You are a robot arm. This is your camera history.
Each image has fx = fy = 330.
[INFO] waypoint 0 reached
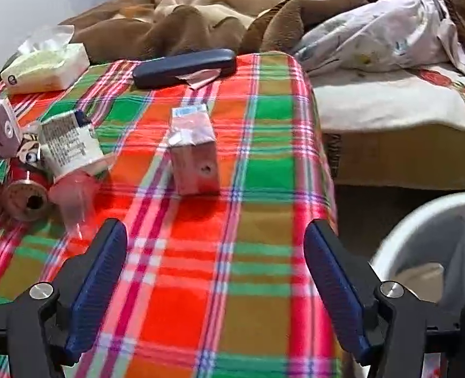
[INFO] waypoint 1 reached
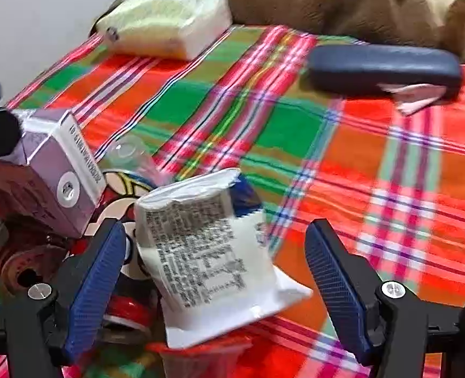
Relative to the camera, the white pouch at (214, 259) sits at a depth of 12.6 cm.
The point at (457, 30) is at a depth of 33.4 cm.
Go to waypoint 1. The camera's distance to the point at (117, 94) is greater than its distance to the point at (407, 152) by 10.0 cm.
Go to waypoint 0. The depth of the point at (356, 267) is 9.0 cm.
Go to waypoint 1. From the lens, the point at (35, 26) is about 89.7 cm away.
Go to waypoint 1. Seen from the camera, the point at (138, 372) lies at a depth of 14.6 cm.
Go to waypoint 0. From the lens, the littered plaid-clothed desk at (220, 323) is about 19.7 cm away.
